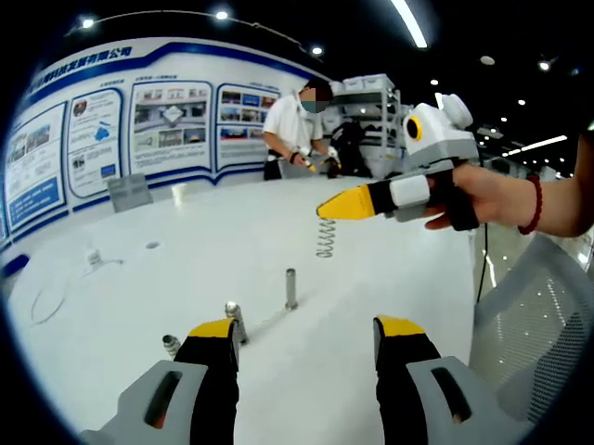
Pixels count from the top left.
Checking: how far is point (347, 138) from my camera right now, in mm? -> 2155 millimetres
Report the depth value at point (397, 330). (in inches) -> 3.2 inches
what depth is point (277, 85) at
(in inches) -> 89.4 inches
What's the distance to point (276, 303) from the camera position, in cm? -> 25.1 centimetres
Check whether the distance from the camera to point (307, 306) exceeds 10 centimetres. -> yes
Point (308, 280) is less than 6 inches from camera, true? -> no
